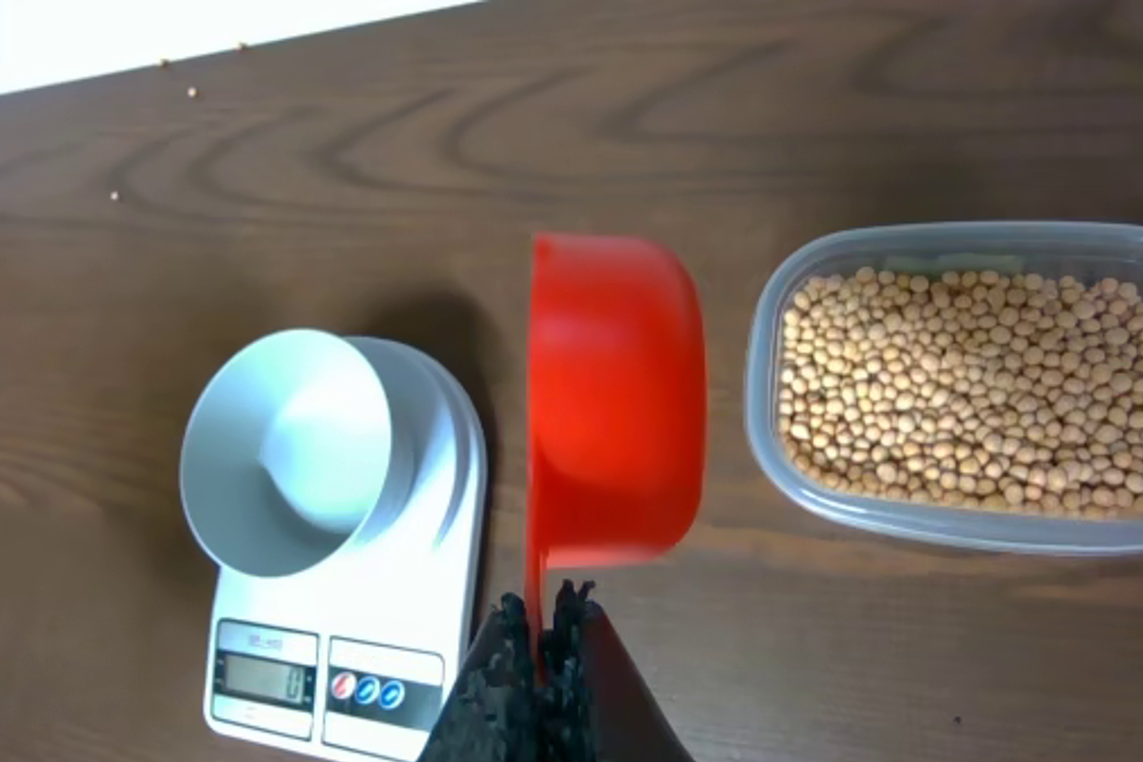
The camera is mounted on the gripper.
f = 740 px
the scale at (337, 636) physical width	13.5 centimetres
